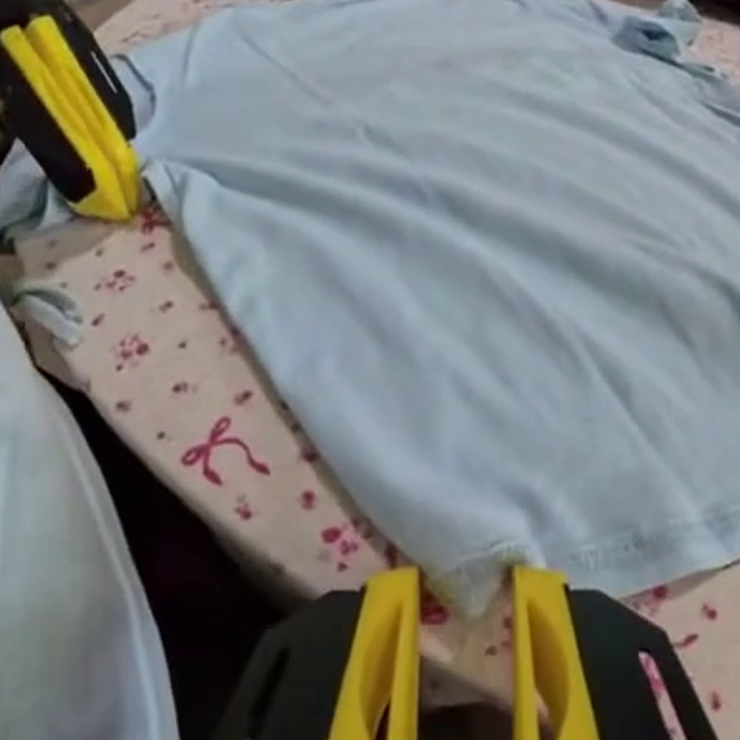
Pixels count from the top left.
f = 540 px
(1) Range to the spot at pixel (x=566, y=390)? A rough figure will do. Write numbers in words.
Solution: two hundred twenty-seven millimetres
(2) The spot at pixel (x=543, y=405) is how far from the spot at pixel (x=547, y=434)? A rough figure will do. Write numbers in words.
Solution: fourteen millimetres
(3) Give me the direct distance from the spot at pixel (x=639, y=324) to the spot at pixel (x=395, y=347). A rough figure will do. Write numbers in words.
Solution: one hundred twenty millimetres
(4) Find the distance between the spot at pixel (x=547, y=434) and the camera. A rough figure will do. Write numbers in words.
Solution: two hundred fifteen millimetres
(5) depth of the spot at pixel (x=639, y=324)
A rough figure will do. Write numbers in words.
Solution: two hundred fifty millimetres
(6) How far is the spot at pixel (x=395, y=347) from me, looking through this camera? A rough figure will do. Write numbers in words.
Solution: two hundred forty-three millimetres
